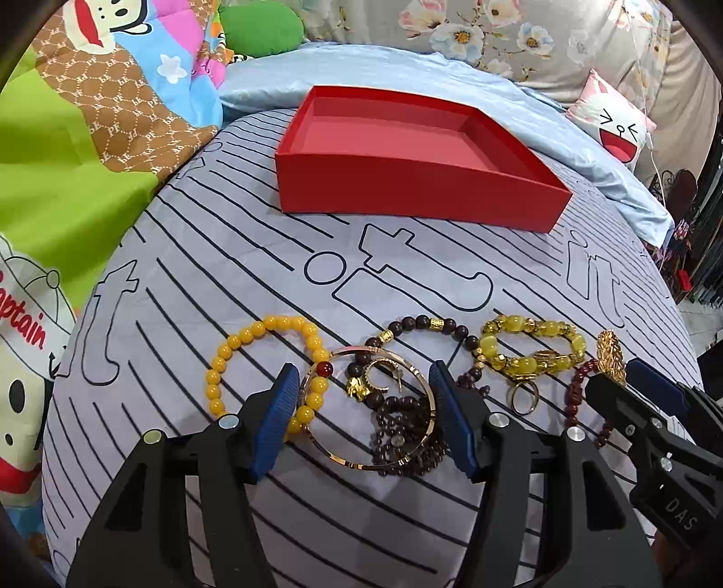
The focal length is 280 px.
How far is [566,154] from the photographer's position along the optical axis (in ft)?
1.225

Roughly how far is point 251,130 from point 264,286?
26.5cm

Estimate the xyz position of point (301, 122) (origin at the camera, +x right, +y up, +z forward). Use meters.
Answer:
(-0.060, 0.170, 0.235)

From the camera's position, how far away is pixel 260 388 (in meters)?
0.121

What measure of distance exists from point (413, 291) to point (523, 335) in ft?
0.255

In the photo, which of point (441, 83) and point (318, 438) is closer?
point (318, 438)

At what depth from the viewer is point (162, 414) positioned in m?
0.104

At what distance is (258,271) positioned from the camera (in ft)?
0.530

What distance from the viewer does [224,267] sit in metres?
0.161

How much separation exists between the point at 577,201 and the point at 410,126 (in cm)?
26.1

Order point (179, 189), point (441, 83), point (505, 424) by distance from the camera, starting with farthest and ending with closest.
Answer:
point (441, 83)
point (179, 189)
point (505, 424)

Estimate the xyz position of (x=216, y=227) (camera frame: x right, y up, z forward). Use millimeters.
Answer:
(-107, 49, 181)

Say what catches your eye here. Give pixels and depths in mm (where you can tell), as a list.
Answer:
- thin gold bangle (418, 448)
- small ring (521, 400)
- yellow stone bracelet (528, 348)
- cartoon monkey quilt (76, 149)
- empty red box (420, 180): 177 mm
- orange bead bracelet (253, 334)

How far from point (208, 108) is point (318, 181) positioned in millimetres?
297

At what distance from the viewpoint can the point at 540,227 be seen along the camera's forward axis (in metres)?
0.210

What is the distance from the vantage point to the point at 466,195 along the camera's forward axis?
186 millimetres

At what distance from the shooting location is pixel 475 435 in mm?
70

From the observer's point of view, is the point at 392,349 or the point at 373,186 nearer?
the point at 392,349
